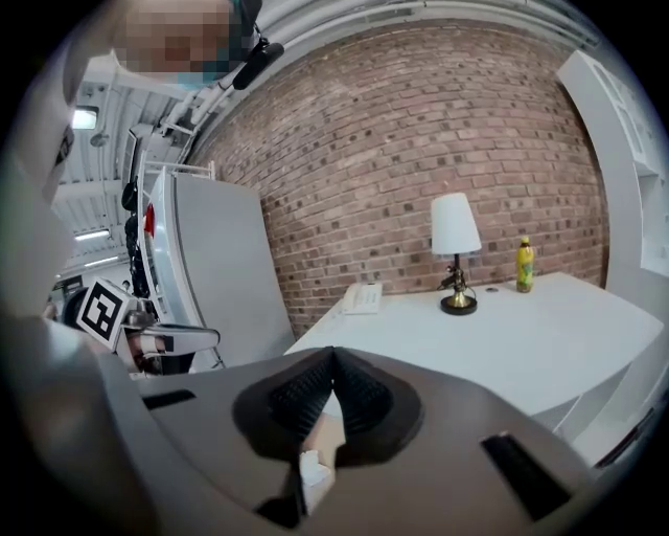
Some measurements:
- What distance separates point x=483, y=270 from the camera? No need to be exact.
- 58 cm or so.
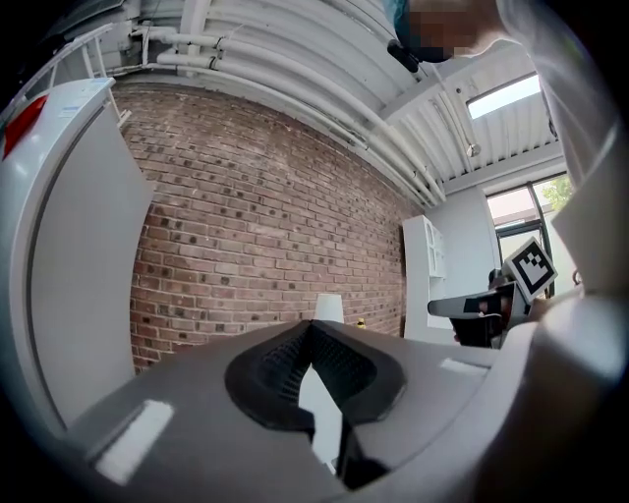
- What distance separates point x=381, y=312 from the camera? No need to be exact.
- 130 cm or so.
